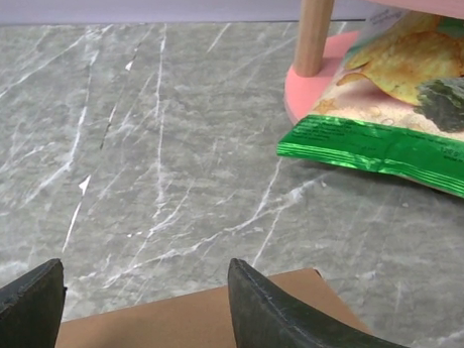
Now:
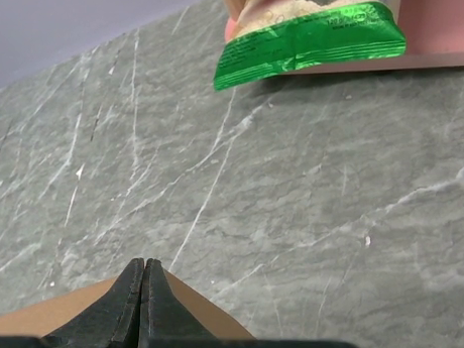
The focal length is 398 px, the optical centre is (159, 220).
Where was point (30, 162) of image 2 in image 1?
[12, 148]
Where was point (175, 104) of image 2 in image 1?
[211, 141]
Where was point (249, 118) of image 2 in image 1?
[299, 191]
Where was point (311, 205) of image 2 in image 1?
[363, 314]
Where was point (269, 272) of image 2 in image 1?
out of view
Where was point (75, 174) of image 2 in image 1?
[77, 185]
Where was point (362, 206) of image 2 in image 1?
[415, 330]
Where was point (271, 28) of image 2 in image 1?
[374, 126]
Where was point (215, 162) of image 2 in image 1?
[259, 231]
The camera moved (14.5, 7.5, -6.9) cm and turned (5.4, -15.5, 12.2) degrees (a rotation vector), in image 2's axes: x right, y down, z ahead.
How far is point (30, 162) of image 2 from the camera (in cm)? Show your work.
Same point in image 1: (12, 148)
Lens distortion: small
With the camera's turn undone = (12, 148) rotated by (-5.4, 15.5, -12.2) degrees = (119, 209)
Parallax in x = 119 - 30 = 89 px
Pixels from centre = 119 - 159 = -40 px
Depth = (focal length · move right - pixels from centre · move ahead) / parallax = (398 · 14.5 - (-40) · (-6.9)) / 89 = (5771 - 276) / 89 = 5495 / 89 = 61.7 cm
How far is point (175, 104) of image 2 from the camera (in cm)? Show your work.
Same point in image 1: (211, 141)
Lens distortion: small
With the camera's turn undone = (211, 141) rotated by (-5.4, 15.5, -12.2) degrees = (309, 154)
Parallax in x = 309 - 175 = 134 px
Pixels from centre = 309 - 159 = 150 px
Depth = (focal length · move right - pixels from centre · move ahead) / parallax = (398 · 14.5 - 150 · (-6.9)) / 134 = (5771 - (-1035)) / 134 = 6806 / 134 = 50.8 cm
